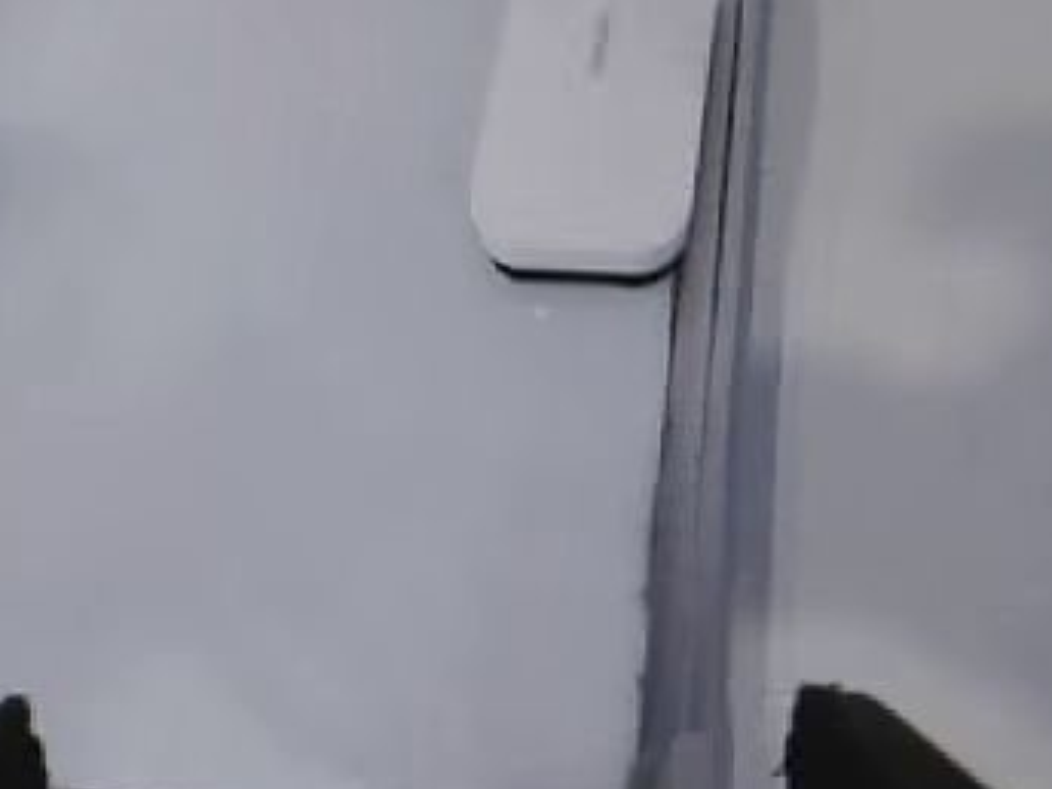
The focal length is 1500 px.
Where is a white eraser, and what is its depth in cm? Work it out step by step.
Location: (585, 163)
Opposite edges: (494, 78), (700, 104)
Apparent size = √((700 − 494)² + (104 − 78)²) = 208 px
True size ≈ 6.0 cm
Distance = focal length × true size ÷ apparent size = 1500 × 6.0 ÷ 208 = 43.3 cm
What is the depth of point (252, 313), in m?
0.447
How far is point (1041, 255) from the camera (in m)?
0.422
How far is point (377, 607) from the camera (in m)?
0.393
